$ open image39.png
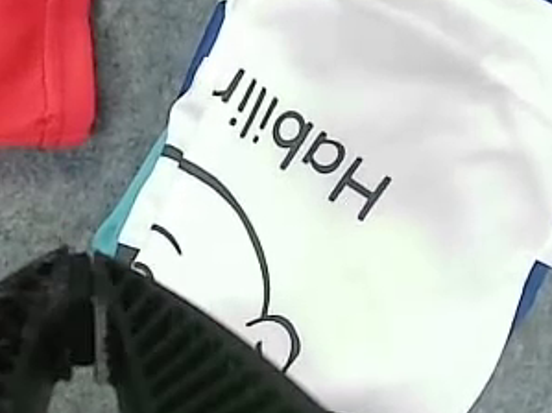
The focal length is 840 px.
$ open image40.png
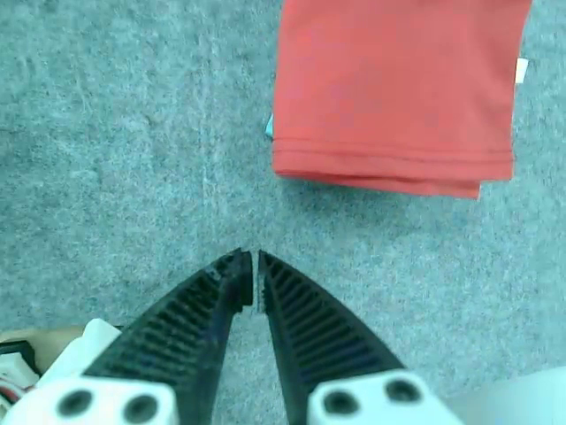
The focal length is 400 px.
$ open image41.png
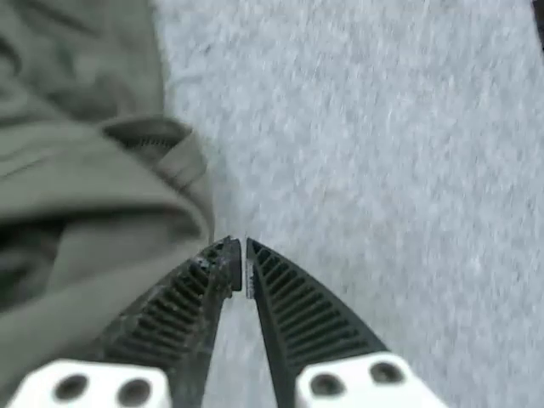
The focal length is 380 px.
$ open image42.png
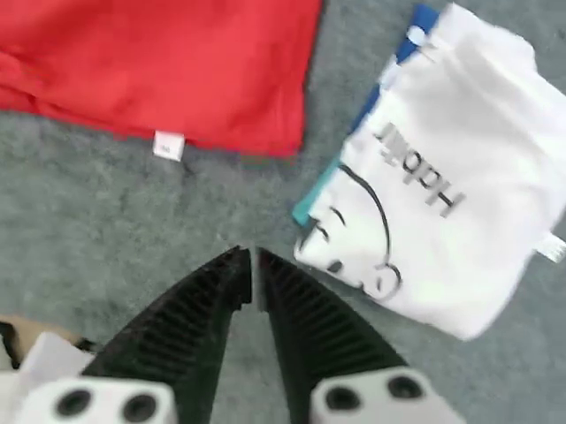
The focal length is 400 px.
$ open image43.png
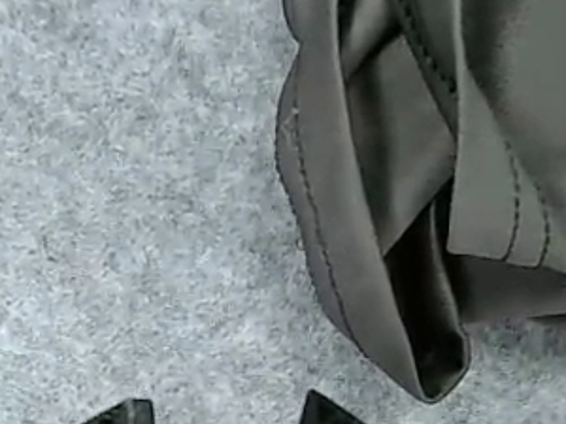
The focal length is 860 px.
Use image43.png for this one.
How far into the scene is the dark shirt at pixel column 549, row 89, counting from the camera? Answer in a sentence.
The z-distance from the camera to the dark shirt at pixel column 549, row 89 is 16.1 centimeters.
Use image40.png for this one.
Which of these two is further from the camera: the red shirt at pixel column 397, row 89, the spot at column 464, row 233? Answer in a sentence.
From the camera's viewpoint, the farther of the red shirt at pixel column 397, row 89 and the spot at column 464, row 233 is the spot at column 464, row 233.
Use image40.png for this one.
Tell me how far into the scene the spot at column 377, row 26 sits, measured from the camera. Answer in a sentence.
Looking through the camera, the spot at column 377, row 26 is about 23.1 centimeters away.
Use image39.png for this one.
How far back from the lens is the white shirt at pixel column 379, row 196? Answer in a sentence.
Seen from the camera, the white shirt at pixel column 379, row 196 lies at a depth of 30.5 centimeters.
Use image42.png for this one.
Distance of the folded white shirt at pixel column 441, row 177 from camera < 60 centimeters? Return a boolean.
true
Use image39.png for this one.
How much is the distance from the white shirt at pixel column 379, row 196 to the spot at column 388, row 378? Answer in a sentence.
The estimated distance from the spot at column 388, row 378 to the white shirt at pixel column 379, row 196 is 6.6 centimeters.
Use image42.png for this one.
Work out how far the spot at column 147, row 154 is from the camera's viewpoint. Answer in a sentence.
The camera is separated from the spot at column 147, row 154 by 24.3 centimeters.
